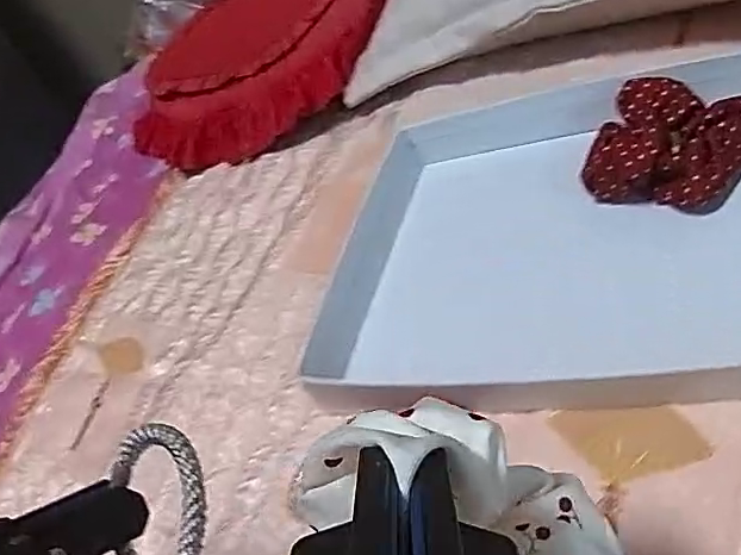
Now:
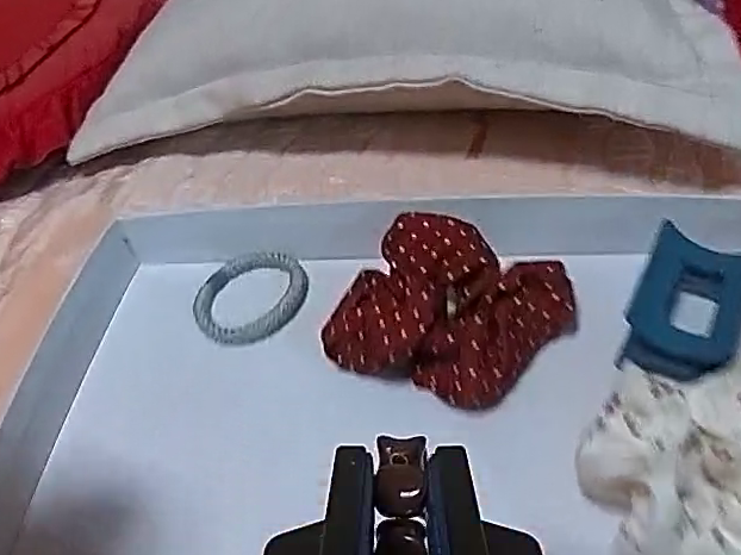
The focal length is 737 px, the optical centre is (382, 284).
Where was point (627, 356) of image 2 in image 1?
out of view
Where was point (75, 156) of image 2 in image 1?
[352, 99]
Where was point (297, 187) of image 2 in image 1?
[543, 90]
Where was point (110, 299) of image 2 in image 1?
[406, 189]
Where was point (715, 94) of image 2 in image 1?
out of view
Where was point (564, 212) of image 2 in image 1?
out of view
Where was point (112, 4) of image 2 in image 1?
out of view
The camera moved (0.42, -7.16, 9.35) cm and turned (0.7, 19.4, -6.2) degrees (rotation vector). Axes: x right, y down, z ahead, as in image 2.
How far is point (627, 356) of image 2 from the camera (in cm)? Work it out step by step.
Same point in image 1: out of view, so can't triangulate
Depth by eye ≈ 29.4 cm
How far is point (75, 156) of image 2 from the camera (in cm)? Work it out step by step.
Same point in image 1: (352, 99)
Lens distortion: too large to triangulate
Depth by eye ≈ 46.7 cm
